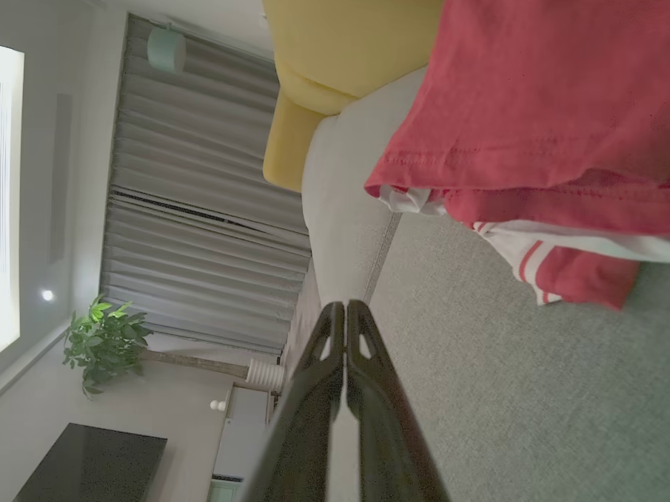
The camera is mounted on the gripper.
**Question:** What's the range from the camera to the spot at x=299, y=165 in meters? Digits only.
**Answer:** 2.78

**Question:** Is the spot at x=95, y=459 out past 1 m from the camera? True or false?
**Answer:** true

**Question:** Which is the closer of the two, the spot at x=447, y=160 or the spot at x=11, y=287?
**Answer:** spot at x=447, y=160

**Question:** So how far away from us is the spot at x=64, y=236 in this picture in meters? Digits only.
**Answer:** 3.39

